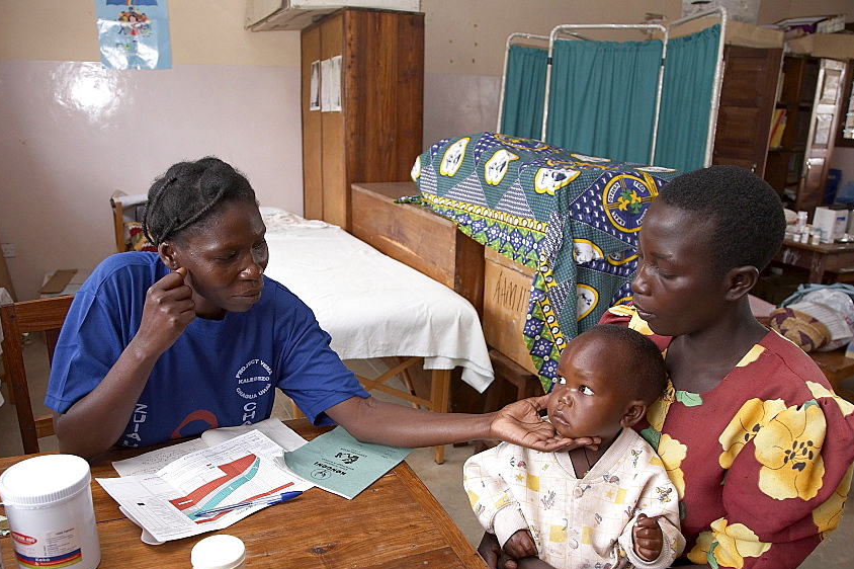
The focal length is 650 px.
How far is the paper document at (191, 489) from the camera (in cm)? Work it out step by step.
Endpoints: (107, 493), (305, 441)
Real span ≈ 37.4 cm
Apparent span = √((305 - 107)² + (493 - 441)²) = 205 px
Depth = focal length × real span / apparent span = 650 × 37.4 / 205 = 118.6 cm
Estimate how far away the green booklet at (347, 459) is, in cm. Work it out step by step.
Endpoints: (283, 464), (411, 449)
Real span ≈ 25.9 cm
Apparent span = √((411 - 283)² + (464 - 449)²) = 129 px
Depth = focal length × real span / apparent span = 650 × 25.9 / 129 = 130.5 cm
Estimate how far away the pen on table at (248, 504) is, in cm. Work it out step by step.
Endpoints: (191, 517), (302, 493)
Real span ≈ 20.1 cm
Apparent span = √((302 - 191)² + (517 - 493)²) = 114 px
Depth = focal length × real span / apparent span = 650 × 20.1 / 114 = 114.6 cm
